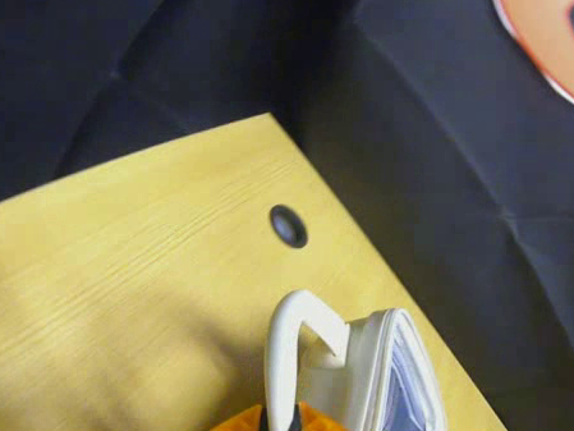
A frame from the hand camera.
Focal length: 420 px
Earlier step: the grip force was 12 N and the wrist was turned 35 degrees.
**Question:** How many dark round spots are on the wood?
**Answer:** There is one dark round spot on the wood.

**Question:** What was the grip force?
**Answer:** 12 N

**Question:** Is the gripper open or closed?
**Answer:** It looks mostly closed, with its orange fingertips near the white curved part.

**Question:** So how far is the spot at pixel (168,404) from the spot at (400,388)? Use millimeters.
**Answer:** 164

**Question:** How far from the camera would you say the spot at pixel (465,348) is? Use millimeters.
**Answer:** 524

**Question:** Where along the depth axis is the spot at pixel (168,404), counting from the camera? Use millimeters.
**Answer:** 203

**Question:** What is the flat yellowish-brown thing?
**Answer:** It is a wooden surface, like a tabletop.

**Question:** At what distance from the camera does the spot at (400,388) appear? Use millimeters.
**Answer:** 261

